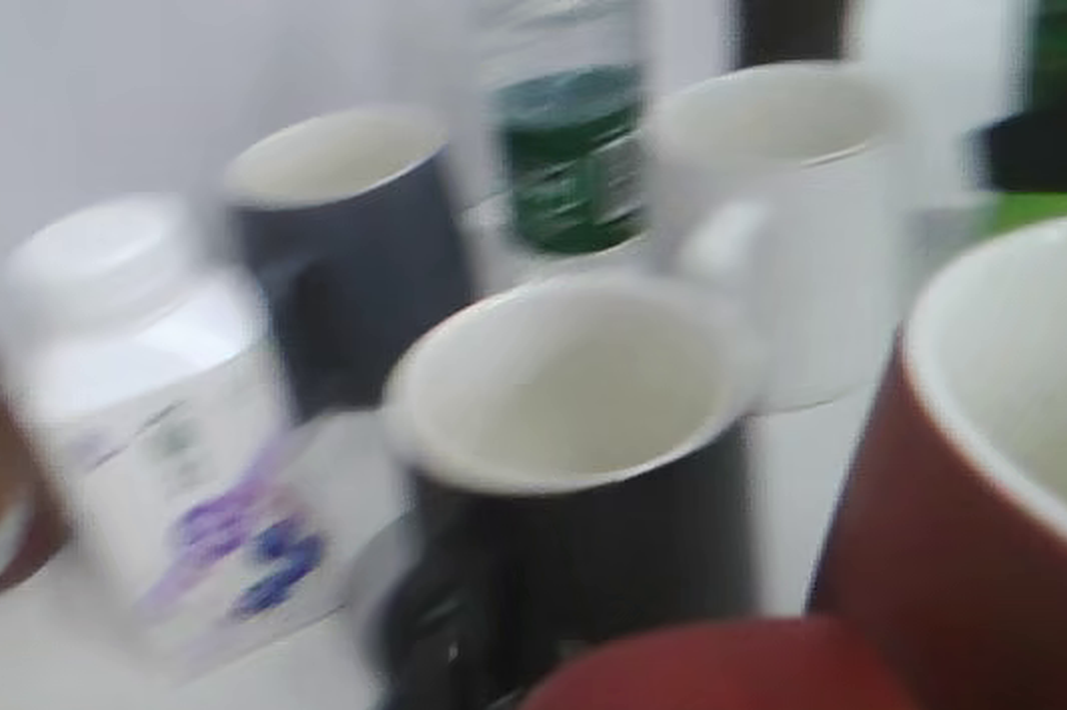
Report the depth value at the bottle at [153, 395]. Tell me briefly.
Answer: The depth of the bottle at [153, 395] is 0.236 metres.
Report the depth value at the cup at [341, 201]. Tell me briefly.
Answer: The depth of the cup at [341, 201] is 0.325 metres.
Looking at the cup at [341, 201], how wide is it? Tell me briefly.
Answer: The cup at [341, 201] is approximately 0.074 metres in width.
